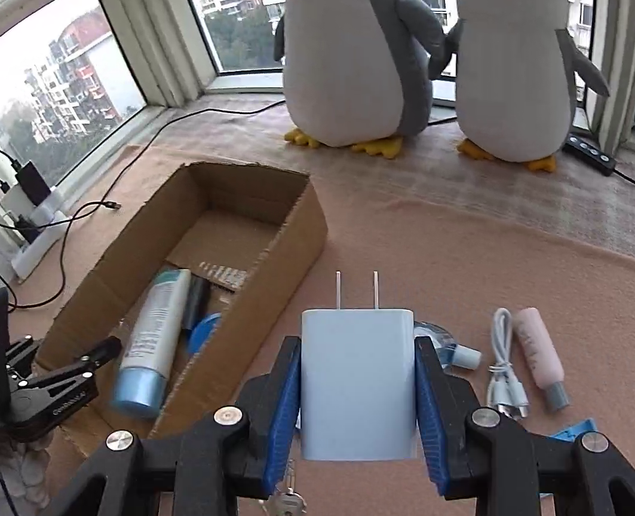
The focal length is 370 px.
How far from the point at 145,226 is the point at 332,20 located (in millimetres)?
270

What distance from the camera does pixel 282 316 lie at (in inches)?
11.32

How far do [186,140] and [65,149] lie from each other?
25.9 cm

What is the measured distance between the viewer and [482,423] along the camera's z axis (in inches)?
2.75

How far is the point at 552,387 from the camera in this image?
7.17 inches

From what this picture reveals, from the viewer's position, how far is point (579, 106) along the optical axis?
33.0 centimetres

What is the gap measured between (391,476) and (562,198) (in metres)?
0.28

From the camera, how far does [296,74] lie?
37.1 centimetres

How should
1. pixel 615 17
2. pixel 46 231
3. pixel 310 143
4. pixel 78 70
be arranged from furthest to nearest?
pixel 78 70 > pixel 46 231 > pixel 310 143 > pixel 615 17

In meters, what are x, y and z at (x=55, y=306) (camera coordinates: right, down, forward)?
(-0.336, 0.062, 0.380)

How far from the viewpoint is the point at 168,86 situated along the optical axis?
619mm

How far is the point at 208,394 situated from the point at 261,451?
0.562ft

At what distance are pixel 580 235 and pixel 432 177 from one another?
15.5 centimetres

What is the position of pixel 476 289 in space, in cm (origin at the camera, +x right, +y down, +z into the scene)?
(11.7, 2.4, 25.6)

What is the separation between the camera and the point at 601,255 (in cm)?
23.6

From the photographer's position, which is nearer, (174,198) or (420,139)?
(174,198)

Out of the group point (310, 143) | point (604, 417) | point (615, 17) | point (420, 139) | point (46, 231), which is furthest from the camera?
point (46, 231)

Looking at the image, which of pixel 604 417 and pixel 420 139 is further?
pixel 420 139

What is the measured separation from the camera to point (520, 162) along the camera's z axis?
0.33 meters

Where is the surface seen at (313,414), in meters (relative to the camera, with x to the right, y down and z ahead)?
(-0.002, 0.043, 0.096)

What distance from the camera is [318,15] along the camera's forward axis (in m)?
0.31

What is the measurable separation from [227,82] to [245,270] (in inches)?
18.38

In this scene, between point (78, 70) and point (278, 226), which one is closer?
point (278, 226)
